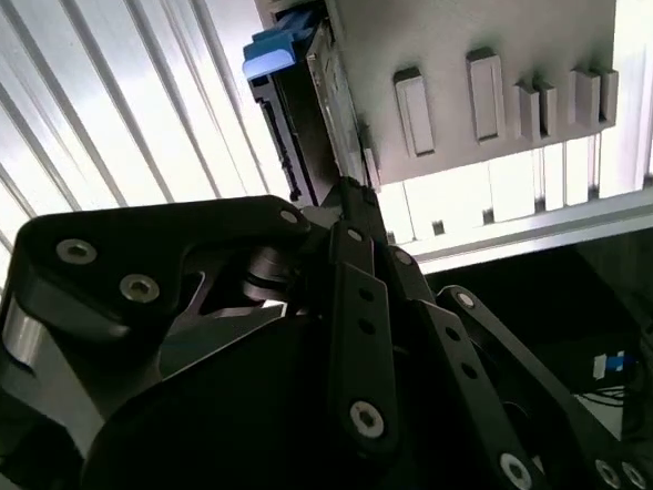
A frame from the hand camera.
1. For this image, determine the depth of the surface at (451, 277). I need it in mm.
I'd estimate 1406 millimetres.
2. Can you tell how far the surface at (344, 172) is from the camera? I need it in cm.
About 16.9 centimetres.
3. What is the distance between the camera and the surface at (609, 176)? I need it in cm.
32.7 centimetres.
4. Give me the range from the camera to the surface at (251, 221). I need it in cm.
That's 10.6 centimetres.
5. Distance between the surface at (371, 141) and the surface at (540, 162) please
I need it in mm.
approx 127 millimetres
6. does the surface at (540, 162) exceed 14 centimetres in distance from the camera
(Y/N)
Y
